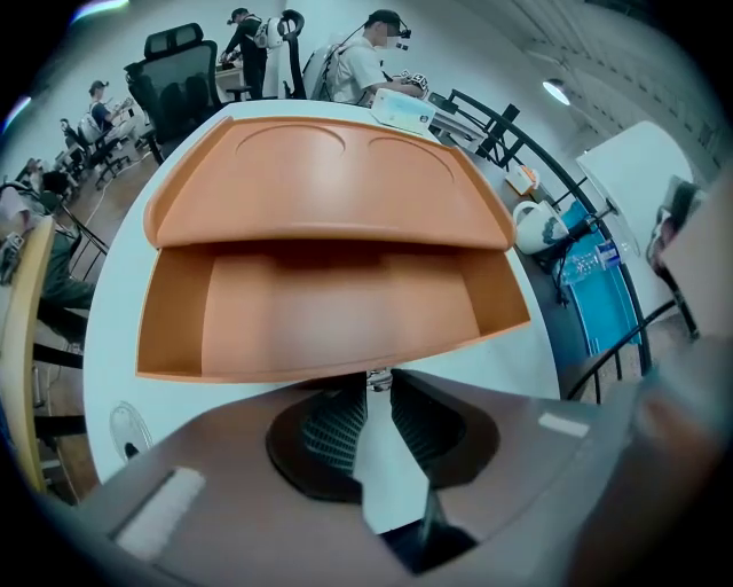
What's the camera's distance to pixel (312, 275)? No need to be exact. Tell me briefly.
Pixel (312, 275) appears at a camera distance of 12 centimeters.
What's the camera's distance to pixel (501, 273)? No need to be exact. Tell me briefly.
Pixel (501, 273) appears at a camera distance of 13 centimeters.
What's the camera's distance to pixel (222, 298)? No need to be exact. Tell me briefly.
Pixel (222, 298) appears at a camera distance of 10 centimeters.
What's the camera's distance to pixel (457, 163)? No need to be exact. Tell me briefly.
Pixel (457, 163) appears at a camera distance of 15 centimeters.
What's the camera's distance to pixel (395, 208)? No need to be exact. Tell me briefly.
Pixel (395, 208) appears at a camera distance of 10 centimeters.
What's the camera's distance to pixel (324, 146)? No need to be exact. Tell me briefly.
Pixel (324, 146) appears at a camera distance of 10 centimeters.
